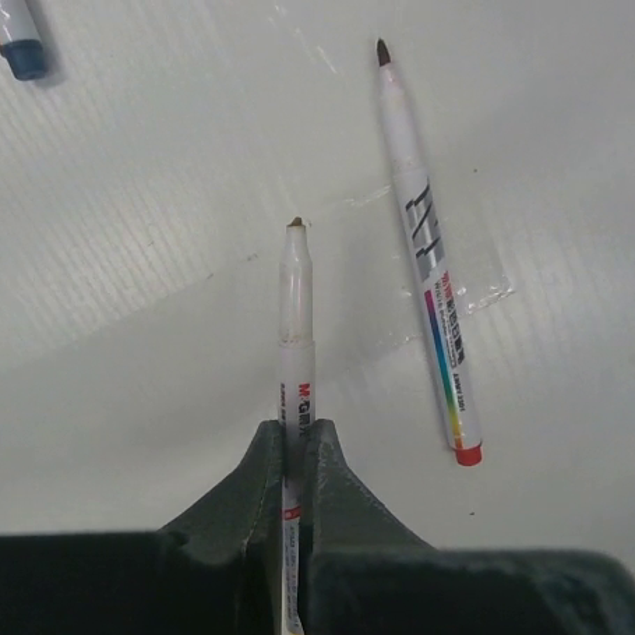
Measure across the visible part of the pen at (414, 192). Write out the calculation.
Physical size ≈ 13.5 cm
Edges: (383, 40), (470, 465)
Apparent size = √((470 − 383)² + (465 − 40)²) = 434 px
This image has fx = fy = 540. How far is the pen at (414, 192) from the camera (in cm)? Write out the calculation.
Distance from the camera = focal length × physical size ÷ apparent size = 540 × 13.5 ÷ 434 = 16.8 cm
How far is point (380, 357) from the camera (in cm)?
17.8
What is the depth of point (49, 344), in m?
0.17
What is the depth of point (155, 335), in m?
0.17
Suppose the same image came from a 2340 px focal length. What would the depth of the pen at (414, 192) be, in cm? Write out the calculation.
Distance from the camera = focal length × physical size ÷ apparent size = 2340 × 13.5 ÷ 434 = 72.8 cm
